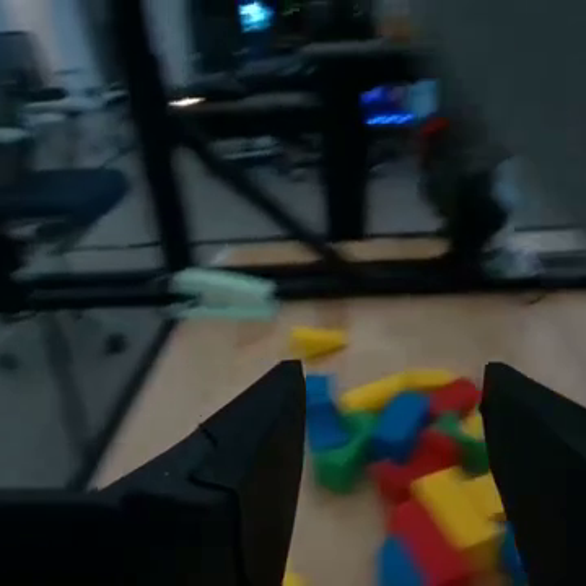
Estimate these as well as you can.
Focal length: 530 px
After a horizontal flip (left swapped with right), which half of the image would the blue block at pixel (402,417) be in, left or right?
Left.
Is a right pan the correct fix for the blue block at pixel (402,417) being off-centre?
Yes.
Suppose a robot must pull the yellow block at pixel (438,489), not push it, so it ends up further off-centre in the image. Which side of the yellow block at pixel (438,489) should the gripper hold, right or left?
Right.
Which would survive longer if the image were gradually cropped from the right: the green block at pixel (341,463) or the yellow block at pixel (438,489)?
The green block.
